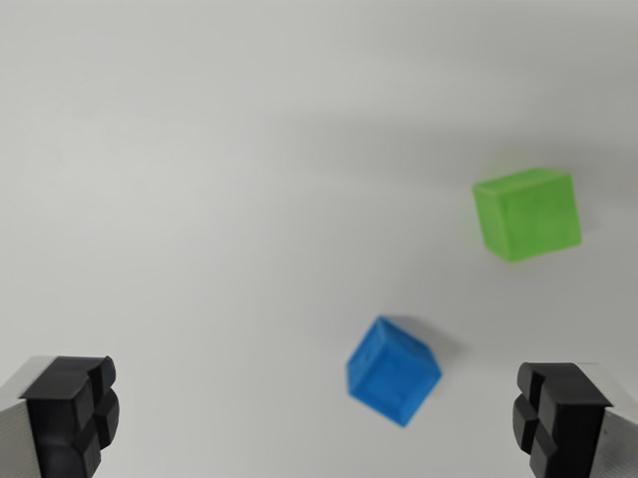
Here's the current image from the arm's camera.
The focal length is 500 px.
### If someone behind the camera can't find the green cube near (528, 214), should I say check to the right or left of the blue cube near (393, 368)?
right

### In a Cartesian frame with y pointing up over the image, would subtracting the y of the green cube near (528, 214) from the y of the blue cube near (393, 368) give a negative or positive number?
negative

### With y growing downward, would a filter keeping objects whose y is smaller than the y of the green cube near (528, 214) keep the blue cube near (393, 368)?
no

### If the blue cube near (393, 368) were spun around to face directly toward the green cube near (528, 214), which side of the picture would it be facing, left or right?
right

